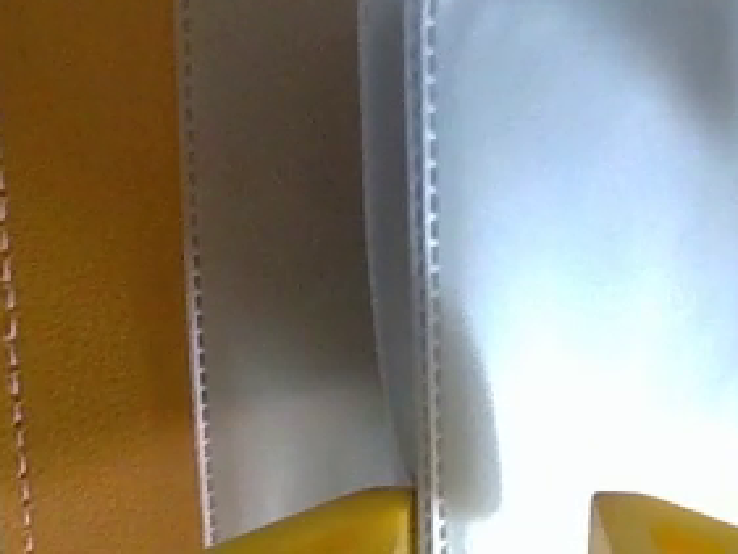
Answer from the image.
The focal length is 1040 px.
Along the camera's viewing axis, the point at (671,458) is 11.6 cm out.
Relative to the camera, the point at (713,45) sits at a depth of 10.1 cm.
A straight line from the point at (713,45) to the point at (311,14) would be 4.1 cm long.
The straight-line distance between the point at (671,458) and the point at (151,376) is 5.7 cm.
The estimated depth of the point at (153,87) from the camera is 10.0 cm.
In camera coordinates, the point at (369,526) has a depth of 8.4 cm.
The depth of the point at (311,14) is 10.1 cm.
